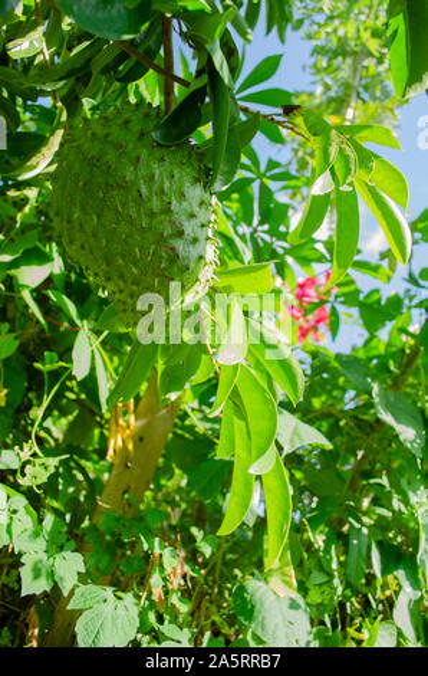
Input: What is the Euclidean distance between the green leaf near x=239, y=478 and the fruit stem near x=168, y=64, in cm? A rough figure will do. Digits only.
Output: 40
Input: Please compute the straight-line distance between the twig near x=188, y=84 and point x=147, y=186. (in cm) A rough figure will do. Digits only.
Output: 11
Input: Estimate how far from the lens the twig near x=188, y=84 is. (in cm) A rough figure will do. Digits only.
Output: 84
Input: How far away does the fruit stem sit from the point where this was shot, in cm? A rough figure will do. Digits only.
Output: 84
Input: How far is the graviola fruit near x=132, y=207 from where the picture was taken, in cm? A rough figure will do. Digits only.
Output: 81
Input: I'd like the distance from the camera to point x=147, y=186. (in cm) A rough figure will do. Digits only.
Output: 81
Input: does the camera sit more than 50 cm from the green leaf near x=239, y=478
True or false?
Output: True.
Input: Guess how far point x=150, y=163 is from the lens. (in cm) A rough figure will do. Digits only.
Output: 82
